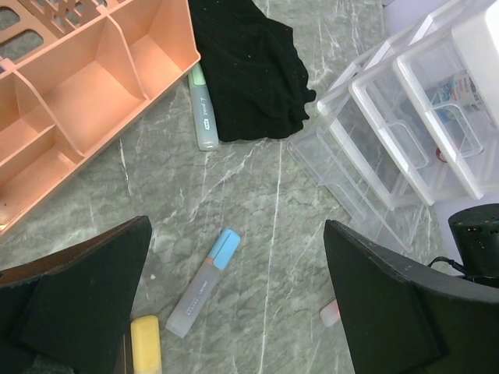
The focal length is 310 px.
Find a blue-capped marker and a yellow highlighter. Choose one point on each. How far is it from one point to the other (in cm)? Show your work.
Blue-capped marker: pixel (184, 315), depth: about 29.2 cm
Yellow highlighter: pixel (146, 346), depth: about 26.6 cm
Gap in the image plane: about 3.3 cm
Depth gap = 29.2 - 26.6 = 2.6 cm
Distance = sqrt(gap in the image plane^2 + depth gap^2) = sqrt(3.3^2 + 2.6^2) = 4.2 cm
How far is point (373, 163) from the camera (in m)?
0.534
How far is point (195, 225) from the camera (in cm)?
33.0
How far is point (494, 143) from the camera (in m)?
0.403
